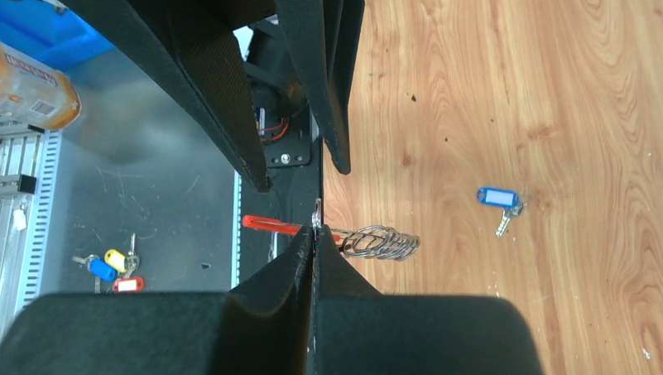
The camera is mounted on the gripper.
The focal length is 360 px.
Tell me: the spot at (437, 358) or the spot at (21, 69), which is nearer the camera? Answer: spot at (437, 358)
Tell me how far into the scene the spot at (390, 77) sits, measured from the camera. Answer in cm. Answer: 50.5
Roughly how far is the spot at (646, 276) from the spot at (390, 77) in the actual scene in cm? Answer: 38.5
